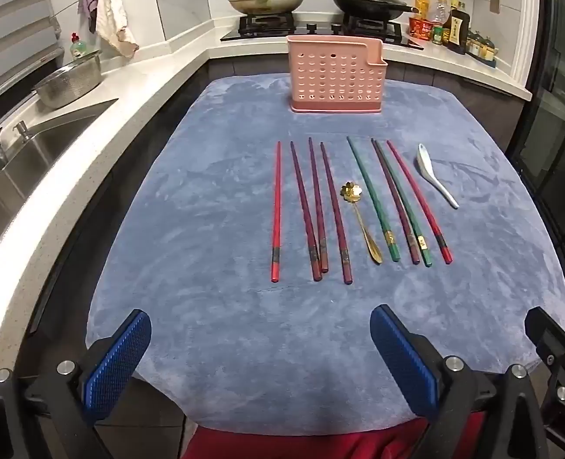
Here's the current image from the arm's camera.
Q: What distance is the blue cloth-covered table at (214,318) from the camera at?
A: Approximately 9.9 in
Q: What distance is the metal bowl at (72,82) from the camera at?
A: Approximately 20.6 in
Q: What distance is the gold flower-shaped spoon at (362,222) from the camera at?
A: Approximately 12.5 in
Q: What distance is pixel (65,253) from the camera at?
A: Approximately 10.7 in
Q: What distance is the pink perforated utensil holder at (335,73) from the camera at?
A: Approximately 16.5 in
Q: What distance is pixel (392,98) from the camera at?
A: Approximately 20.9 in
